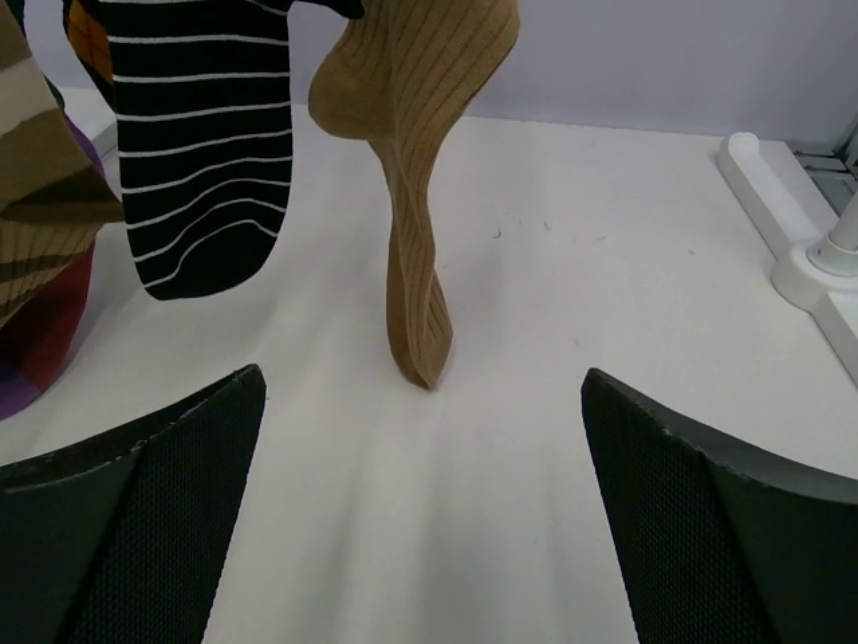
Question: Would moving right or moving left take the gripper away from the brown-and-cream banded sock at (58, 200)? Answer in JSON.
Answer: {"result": "right"}

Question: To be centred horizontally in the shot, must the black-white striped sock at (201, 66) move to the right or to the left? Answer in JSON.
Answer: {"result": "right"}

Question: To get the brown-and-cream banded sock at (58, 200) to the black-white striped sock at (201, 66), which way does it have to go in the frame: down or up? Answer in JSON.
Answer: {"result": "up"}

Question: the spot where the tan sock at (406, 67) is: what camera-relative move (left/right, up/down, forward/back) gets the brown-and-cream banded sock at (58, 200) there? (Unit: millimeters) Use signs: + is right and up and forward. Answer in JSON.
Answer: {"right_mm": 166, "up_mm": 35, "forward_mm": -55}

